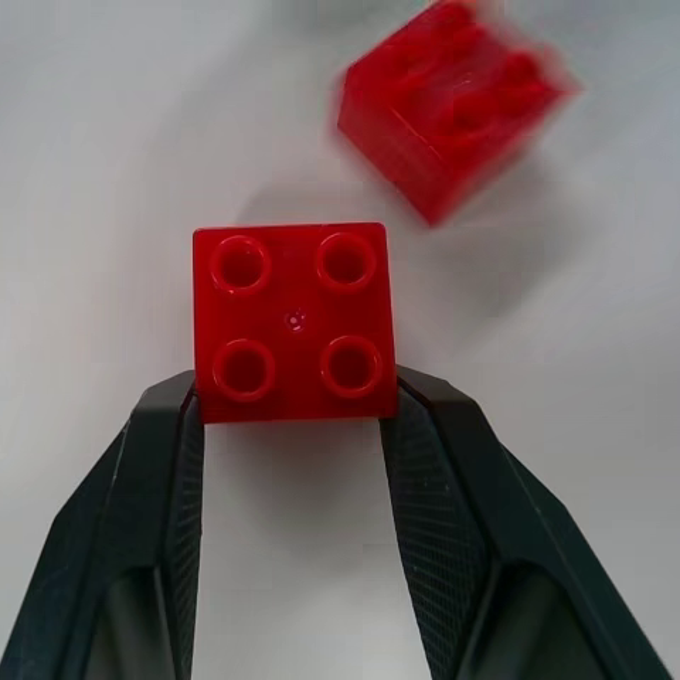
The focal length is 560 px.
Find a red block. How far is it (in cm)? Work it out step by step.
Location: (292, 301)
Opposite edges: (195, 326), (392, 318)
Span in the image = sqrt((392 - 195)**2 + (326 - 318)**2) = 197 px
True span ~ 3.0 cm
Distance from the camera = focal length * true span / span in the image = 560 * 3.0 / 197 = 8.5 cm
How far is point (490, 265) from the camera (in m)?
0.112
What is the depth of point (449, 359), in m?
0.104
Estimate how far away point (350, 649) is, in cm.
7.6
